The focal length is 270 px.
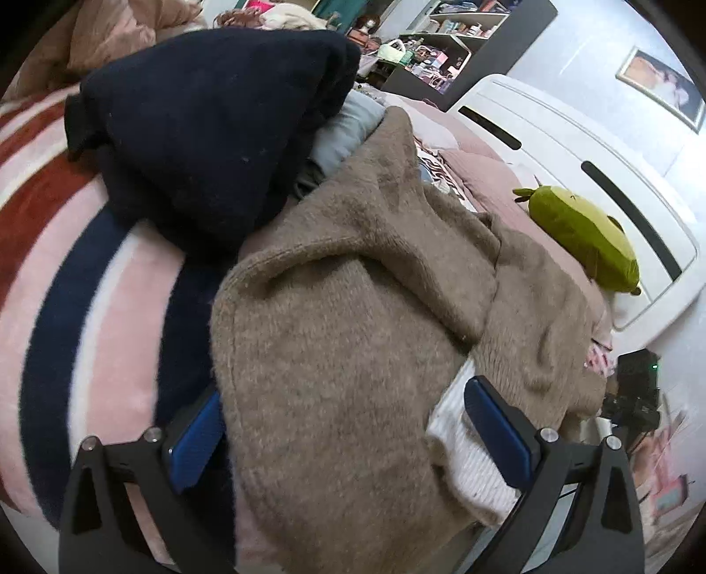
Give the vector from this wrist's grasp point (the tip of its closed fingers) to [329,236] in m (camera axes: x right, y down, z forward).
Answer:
(-0.011, -0.068, 0.011)

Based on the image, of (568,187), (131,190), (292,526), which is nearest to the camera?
(292,526)

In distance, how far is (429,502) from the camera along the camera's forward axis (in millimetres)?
94

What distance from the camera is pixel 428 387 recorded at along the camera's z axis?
14.1cm

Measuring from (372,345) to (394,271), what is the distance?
61mm

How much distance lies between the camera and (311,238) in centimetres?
13.5

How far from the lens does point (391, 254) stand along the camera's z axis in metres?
0.160

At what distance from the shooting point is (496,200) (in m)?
0.538

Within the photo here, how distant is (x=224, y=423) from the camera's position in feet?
0.288

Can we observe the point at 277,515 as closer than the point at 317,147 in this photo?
Yes

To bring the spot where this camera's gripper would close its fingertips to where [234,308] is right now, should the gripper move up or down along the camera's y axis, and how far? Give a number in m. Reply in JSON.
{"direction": "up", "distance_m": 0.030}

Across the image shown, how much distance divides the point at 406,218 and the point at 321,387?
0.609ft

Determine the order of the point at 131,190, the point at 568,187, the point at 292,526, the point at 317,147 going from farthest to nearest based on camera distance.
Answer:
1. the point at 568,187
2. the point at 317,147
3. the point at 131,190
4. the point at 292,526

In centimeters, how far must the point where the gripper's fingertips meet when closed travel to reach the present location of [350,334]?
2.0

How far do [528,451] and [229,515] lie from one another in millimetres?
107

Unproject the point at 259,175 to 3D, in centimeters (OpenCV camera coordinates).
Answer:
(-4.8, -6.4, 12.4)

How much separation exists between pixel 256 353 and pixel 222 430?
3.5cm

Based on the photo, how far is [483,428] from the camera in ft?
0.298

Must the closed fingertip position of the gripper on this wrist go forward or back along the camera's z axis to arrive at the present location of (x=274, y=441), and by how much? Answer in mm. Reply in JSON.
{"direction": "back", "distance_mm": 46}

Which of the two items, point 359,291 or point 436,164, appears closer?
point 359,291

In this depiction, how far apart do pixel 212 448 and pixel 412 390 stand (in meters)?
0.088

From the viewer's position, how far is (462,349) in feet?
0.563

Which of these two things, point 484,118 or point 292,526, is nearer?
point 292,526

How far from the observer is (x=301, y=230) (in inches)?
5.45

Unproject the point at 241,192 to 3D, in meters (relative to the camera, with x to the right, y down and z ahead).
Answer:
(-0.055, -0.053, 0.120)

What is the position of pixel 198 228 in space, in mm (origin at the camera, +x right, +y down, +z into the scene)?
(-76, -35, 116)

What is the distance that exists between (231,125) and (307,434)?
0.146m
